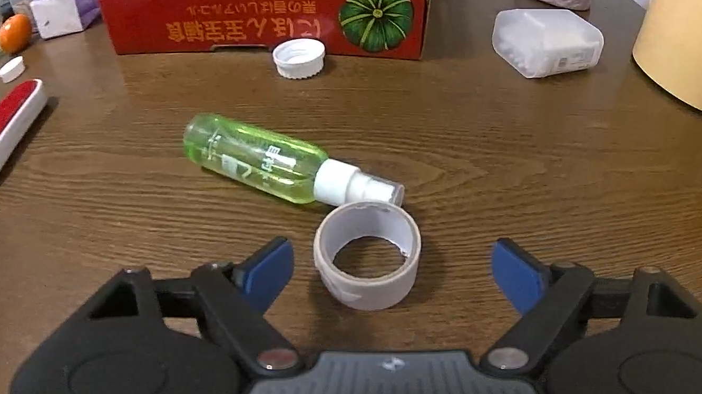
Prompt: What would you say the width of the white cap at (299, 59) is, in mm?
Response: About 41 millimeters.

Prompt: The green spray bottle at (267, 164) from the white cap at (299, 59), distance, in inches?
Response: About 5.1 inches.

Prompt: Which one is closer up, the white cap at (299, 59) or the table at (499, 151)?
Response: The table.

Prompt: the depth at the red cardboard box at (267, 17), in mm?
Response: About 307 millimeters.

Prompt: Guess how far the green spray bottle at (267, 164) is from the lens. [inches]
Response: About 7.7 inches.

